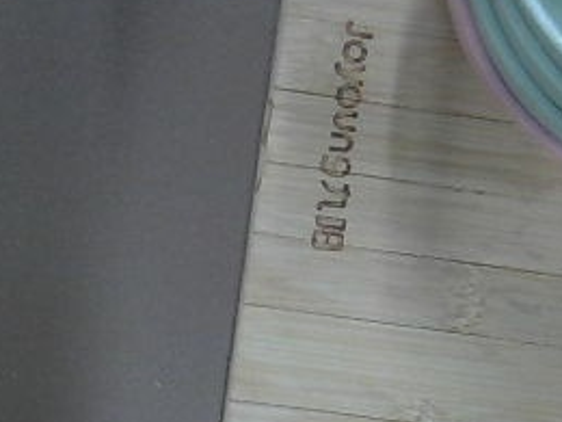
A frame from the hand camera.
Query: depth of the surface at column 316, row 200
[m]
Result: approx. 0.314 m
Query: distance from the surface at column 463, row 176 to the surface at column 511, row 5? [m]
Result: approx. 0.100 m
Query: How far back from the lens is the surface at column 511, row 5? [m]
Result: approx. 0.224 m
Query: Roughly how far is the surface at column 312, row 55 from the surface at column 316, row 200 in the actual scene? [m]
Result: approx. 0.045 m
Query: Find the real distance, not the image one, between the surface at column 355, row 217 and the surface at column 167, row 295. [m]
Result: approx. 0.067 m
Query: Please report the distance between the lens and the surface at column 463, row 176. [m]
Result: approx. 0.317 m
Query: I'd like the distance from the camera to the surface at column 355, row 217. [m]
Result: approx. 0.315 m
